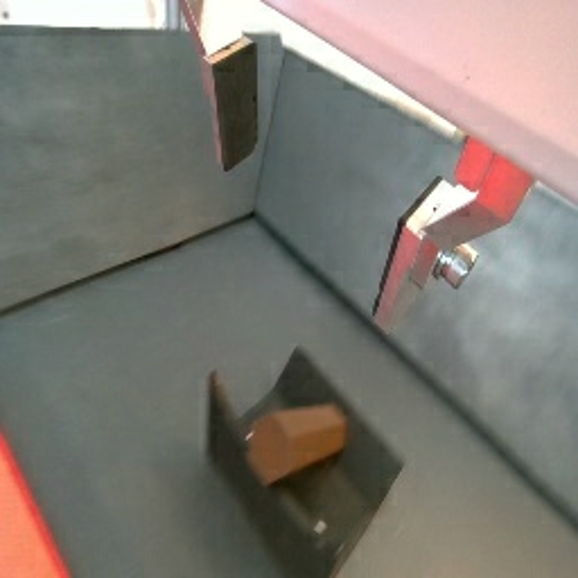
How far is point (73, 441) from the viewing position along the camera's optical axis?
0.28 metres

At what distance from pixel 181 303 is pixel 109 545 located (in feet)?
0.65

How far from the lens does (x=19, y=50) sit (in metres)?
0.36

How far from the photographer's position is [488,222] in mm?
88

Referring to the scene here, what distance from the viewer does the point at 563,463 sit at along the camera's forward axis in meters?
0.32

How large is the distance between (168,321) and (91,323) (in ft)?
0.24

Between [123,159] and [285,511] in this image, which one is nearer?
[285,511]

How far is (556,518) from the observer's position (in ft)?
1.03

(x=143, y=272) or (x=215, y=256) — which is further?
(x=215, y=256)

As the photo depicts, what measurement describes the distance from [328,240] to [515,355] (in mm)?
231

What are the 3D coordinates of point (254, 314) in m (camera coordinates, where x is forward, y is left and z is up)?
(0.407, 0.032, -0.020)

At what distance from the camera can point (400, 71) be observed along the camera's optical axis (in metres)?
0.07

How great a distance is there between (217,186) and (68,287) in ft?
0.69

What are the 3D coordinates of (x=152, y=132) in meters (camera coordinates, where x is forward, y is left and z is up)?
(0.438, 0.162, 0.149)

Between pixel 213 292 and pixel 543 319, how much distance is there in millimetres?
352

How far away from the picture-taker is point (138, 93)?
43.1cm

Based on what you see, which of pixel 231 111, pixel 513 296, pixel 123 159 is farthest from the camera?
pixel 123 159

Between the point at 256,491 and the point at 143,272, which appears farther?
the point at 143,272

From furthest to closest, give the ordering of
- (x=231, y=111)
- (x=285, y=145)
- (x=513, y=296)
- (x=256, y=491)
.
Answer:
(x=285, y=145), (x=513, y=296), (x=256, y=491), (x=231, y=111)

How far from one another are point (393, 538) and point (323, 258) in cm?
26.1

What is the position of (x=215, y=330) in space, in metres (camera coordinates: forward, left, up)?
(0.381, 0.072, -0.032)

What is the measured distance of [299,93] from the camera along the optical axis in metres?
0.55

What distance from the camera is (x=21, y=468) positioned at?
261 millimetres
